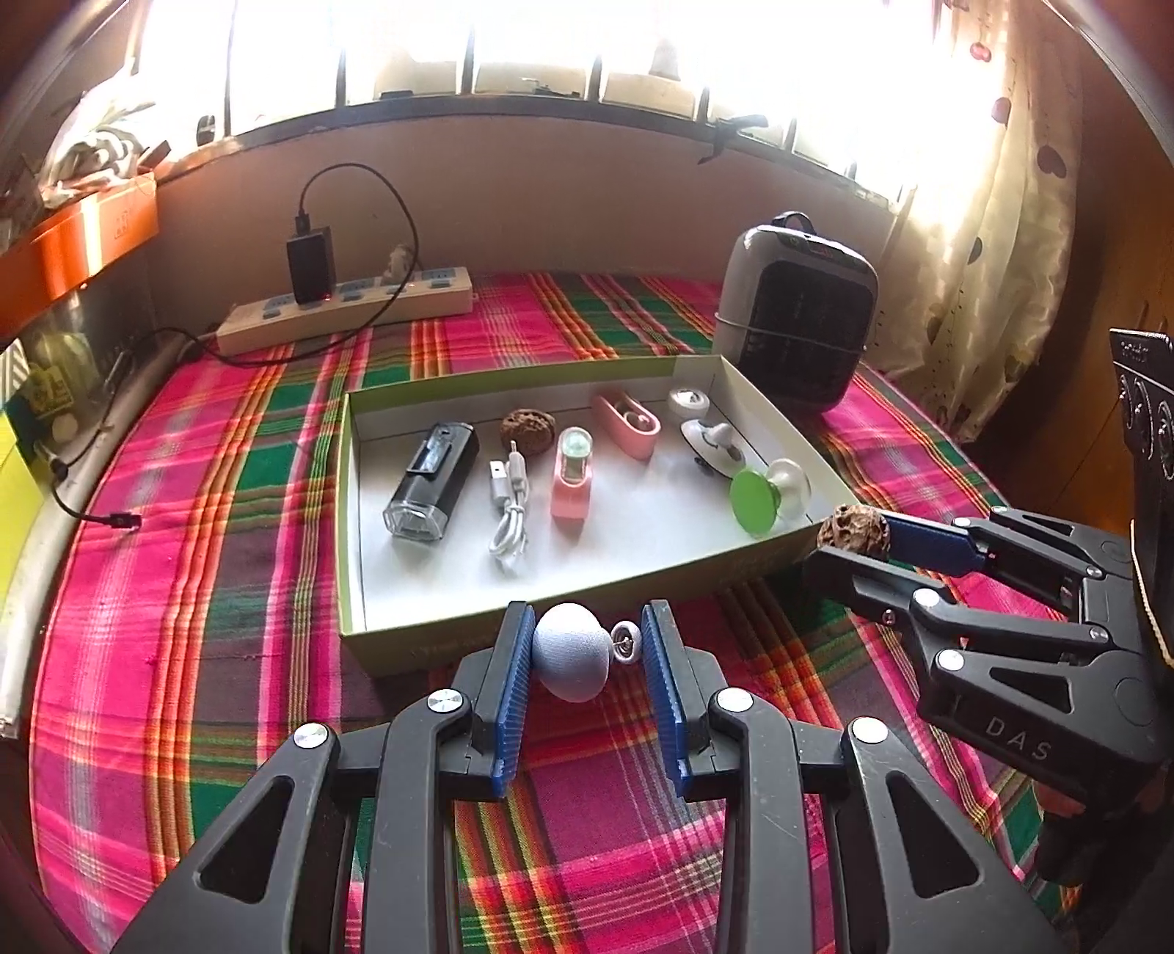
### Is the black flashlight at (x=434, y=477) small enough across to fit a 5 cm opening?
yep

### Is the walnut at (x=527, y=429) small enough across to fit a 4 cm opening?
yep

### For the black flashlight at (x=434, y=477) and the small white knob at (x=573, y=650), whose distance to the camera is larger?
Probably the black flashlight.

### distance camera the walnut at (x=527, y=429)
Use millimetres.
The camera is 228 mm from the walnut at (x=527, y=429).

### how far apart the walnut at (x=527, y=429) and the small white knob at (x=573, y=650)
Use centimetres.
Roughly 14.6 cm in a straight line.

